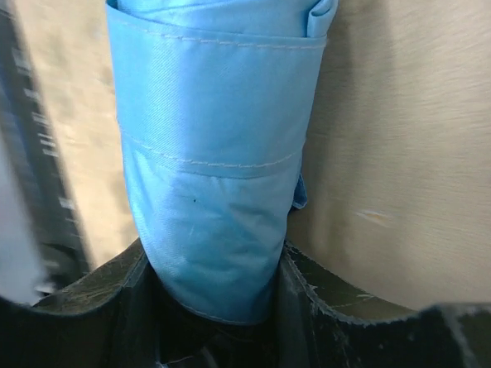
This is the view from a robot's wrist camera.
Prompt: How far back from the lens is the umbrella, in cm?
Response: 9

